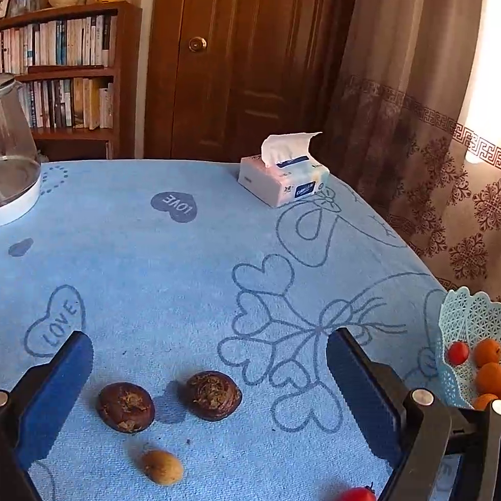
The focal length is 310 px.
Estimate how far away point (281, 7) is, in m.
0.99
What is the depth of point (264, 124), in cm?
130.0
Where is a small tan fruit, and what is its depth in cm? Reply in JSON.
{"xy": [162, 466], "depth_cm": 15.9}
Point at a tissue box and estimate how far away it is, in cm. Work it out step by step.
Pixel: (283, 177)
Opposite edges: (274, 135), (289, 202)
Size in the image = √((289 - 274)² + (202 - 135)²) = 69 px
True size ≈ 10.2 cm
Depth = focal length × true size / size in the image = 310 × 10.2 / 69 = 45.8 cm
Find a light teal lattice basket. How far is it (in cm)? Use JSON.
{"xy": [468, 316], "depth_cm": 28.1}
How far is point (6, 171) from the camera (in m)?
0.33
